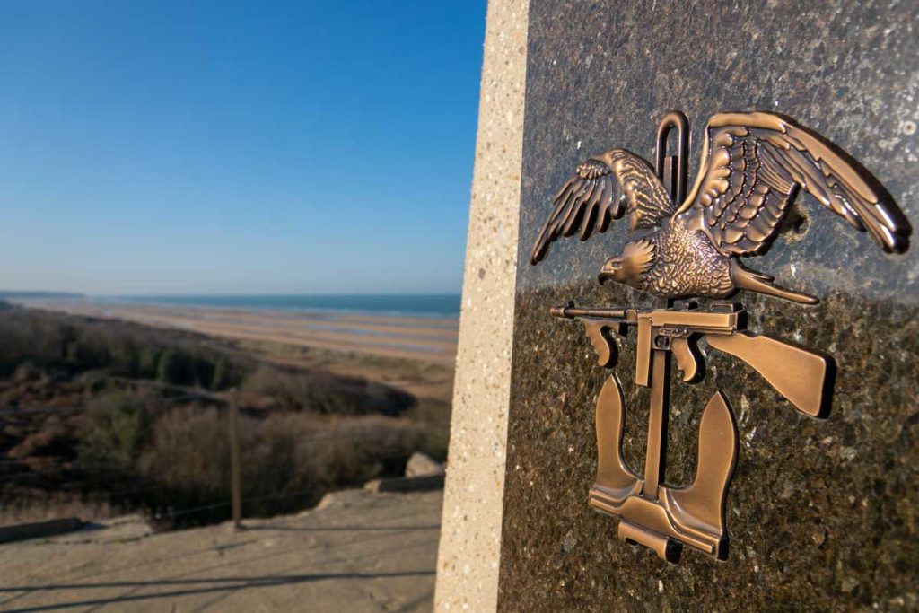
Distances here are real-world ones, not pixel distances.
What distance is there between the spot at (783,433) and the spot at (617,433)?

Around 5.8 inches, point to point.

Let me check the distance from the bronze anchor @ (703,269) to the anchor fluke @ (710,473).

Straight line: 5.3 inches.

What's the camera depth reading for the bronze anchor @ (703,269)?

It's about 23.5 inches away.

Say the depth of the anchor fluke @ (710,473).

Close to 23.2 inches.

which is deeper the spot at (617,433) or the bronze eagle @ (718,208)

The spot at (617,433), by depth.

